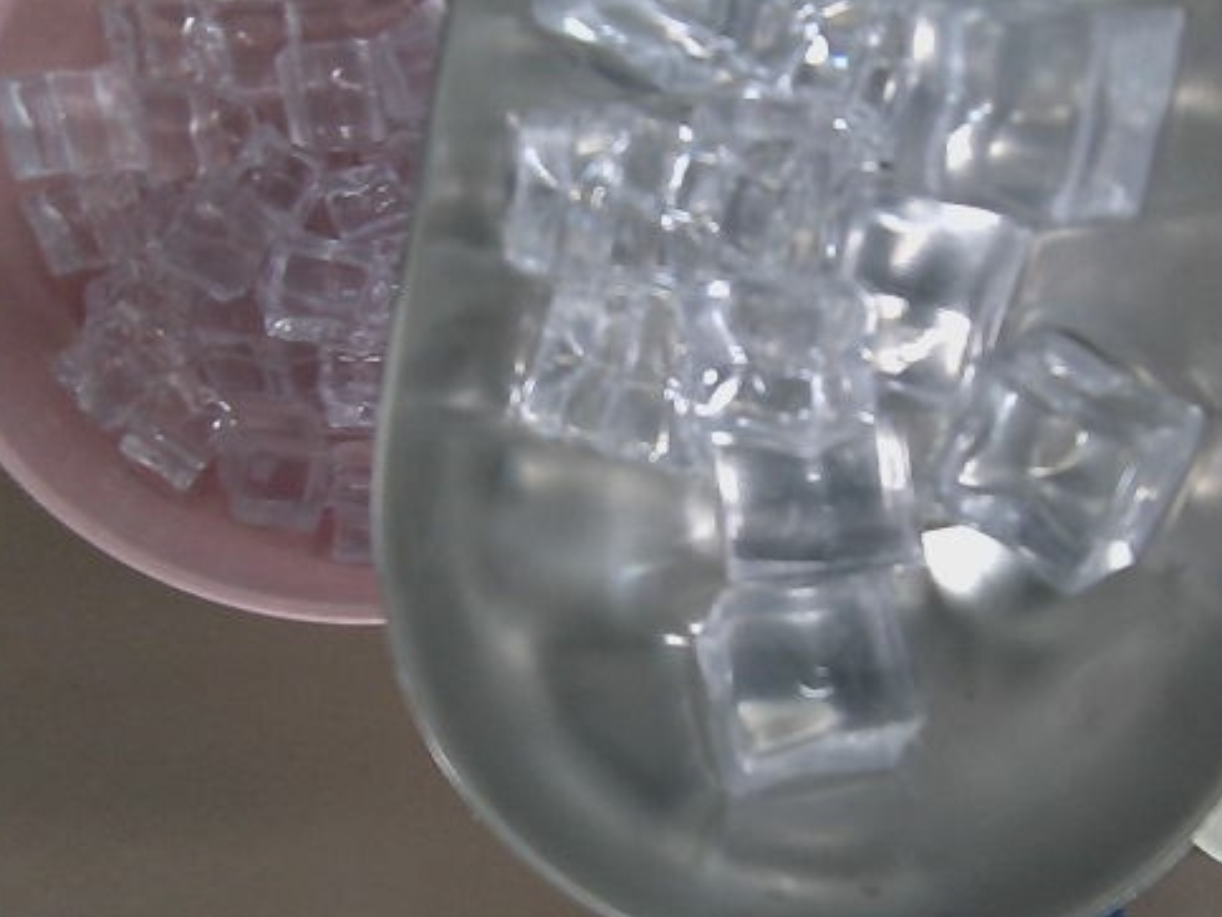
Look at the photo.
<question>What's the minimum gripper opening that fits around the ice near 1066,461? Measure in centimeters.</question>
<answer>2.8 cm</answer>
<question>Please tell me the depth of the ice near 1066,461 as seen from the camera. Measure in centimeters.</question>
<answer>14.1 cm</answer>
